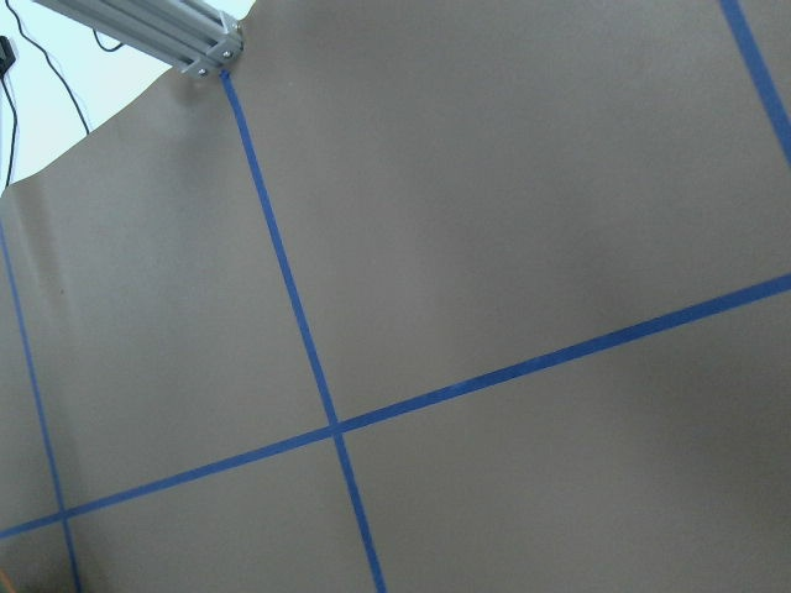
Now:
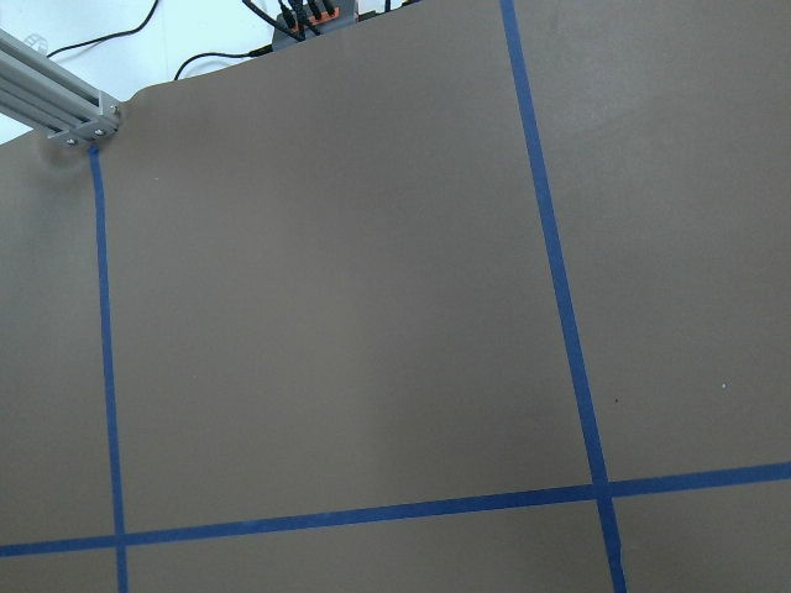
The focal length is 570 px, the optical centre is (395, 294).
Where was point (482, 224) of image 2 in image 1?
[650, 27]
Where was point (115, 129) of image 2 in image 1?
[241, 47]
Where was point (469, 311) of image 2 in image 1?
[653, 122]
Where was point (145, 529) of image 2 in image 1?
[357, 413]
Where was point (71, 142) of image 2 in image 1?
[202, 72]
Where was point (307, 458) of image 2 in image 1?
[506, 311]
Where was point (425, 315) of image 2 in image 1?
[605, 139]
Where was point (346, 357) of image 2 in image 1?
[526, 203]
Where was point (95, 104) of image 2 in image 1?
[219, 24]
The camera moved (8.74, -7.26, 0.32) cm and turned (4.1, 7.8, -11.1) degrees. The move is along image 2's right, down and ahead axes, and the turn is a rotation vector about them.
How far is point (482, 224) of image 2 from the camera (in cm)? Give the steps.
In image 1: (650, 27)
Lens distortion: small
Without the rotation = (650, 27) rotated by (-4.1, -7.8, 11.1) degrees = (595, 130)
Parallax in x = 595 − 482 = 113 px
Pixels from centre = 595 − 395 = 200 px
Depth = (focal length × move right − pixels from centre × move ahead) / parallax = (570 × 8.74 − 200 × 0.32) / 113 = (4981.8 − 64) / 113 = 4917.8 / 113 = 43.5 cm
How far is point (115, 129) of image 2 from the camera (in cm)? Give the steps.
In image 1: (241, 47)
Lens distortion: small
Without the rotation = (241, 47) rotated by (-4.1, -7.8, 11.1) degrees = (209, 52)
Parallax in x = 209 − 115 = 94 px
Pixels from centre = 209 − 395 = -186 px
Depth = (focal length × move right − pixels from centre × move ahead) / parallax = (570 × 8.74 − (-186) × 0.32) / 94 = (4981.8 − (-59.52)) / 94 = 5041.32 / 94 = 53.6 cm
